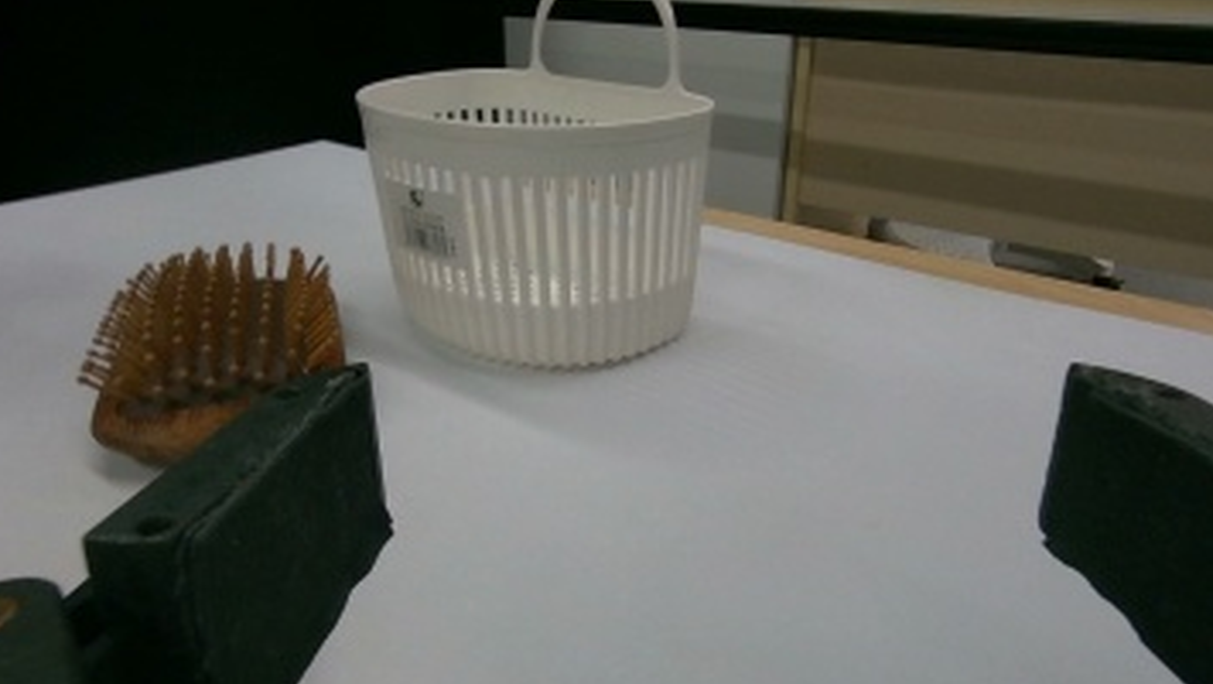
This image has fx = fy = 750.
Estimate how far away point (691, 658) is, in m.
0.183
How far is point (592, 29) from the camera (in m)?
1.604
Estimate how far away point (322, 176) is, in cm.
58.2
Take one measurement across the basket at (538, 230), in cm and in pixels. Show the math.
Actual size ≈ 13.9 cm
Edge pixels: (377, 202), (709, 136)
Size in pixels = √((709 − 377)² + (202 − 136)²) = 338 px
